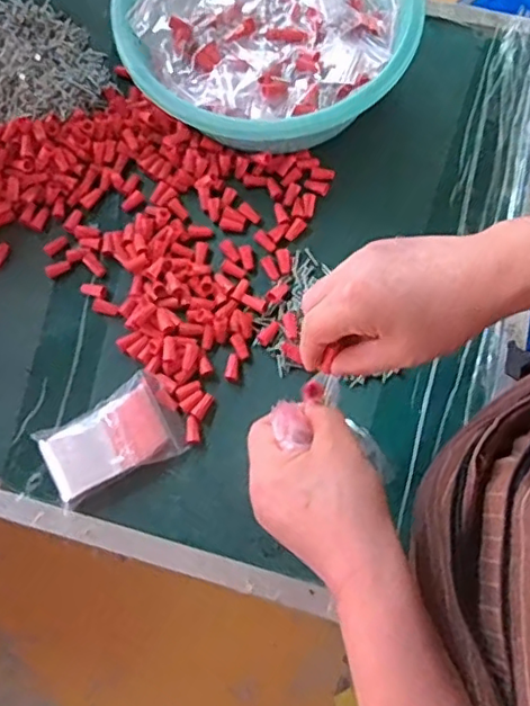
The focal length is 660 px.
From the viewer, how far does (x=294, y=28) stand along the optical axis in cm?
58.0

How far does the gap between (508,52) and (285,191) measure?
0.28 metres

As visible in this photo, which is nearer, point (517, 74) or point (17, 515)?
point (17, 515)

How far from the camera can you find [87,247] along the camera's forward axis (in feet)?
2.01

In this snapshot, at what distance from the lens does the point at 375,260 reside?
0.38 meters

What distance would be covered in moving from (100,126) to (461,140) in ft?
1.17

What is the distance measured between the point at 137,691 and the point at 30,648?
202 mm

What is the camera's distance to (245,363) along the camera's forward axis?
1.924 ft

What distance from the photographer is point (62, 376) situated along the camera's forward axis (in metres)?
0.60

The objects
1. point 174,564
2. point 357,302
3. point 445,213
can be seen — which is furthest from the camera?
point 445,213

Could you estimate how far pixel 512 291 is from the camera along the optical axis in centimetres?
35.4

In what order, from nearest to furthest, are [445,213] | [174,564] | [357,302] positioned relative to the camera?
[357,302]
[174,564]
[445,213]

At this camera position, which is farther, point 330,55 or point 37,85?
point 37,85

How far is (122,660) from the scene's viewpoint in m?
1.25

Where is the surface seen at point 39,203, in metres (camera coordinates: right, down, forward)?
(-0.215, -0.145, 0.621)

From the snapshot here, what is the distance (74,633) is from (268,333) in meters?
0.91

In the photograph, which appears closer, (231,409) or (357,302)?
(357,302)

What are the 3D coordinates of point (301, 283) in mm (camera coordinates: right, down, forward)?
(33, -65, 595)

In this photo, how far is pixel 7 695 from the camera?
1207mm

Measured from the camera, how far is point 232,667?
1260 mm

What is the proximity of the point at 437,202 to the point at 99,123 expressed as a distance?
33.5cm

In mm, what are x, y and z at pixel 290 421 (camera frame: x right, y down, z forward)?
(16, 41, 415)

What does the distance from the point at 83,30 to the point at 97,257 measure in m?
0.27
